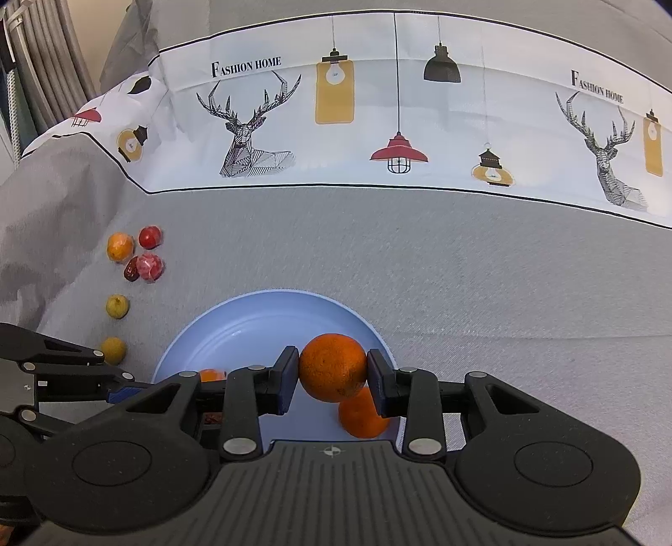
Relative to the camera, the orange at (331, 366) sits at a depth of 13.2 centimeters.
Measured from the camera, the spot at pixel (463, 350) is 24.0 centimeters away.
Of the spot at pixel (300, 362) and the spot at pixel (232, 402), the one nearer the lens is the spot at pixel (232, 402).
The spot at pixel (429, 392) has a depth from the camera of 8.3 centimeters.
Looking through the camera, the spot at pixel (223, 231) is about 36.6 centimeters away.
